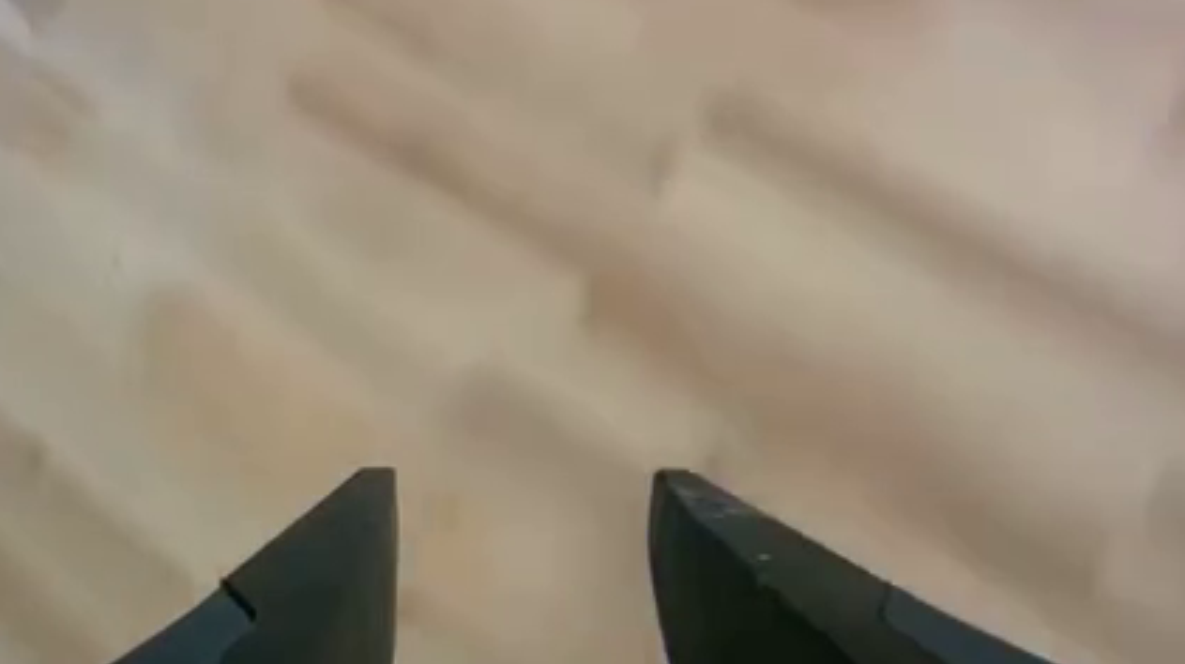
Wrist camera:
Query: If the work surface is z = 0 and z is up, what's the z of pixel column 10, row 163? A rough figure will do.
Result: 0 cm.
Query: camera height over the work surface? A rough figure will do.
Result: 33 cm.
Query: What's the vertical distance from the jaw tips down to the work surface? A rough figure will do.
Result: 22 cm.
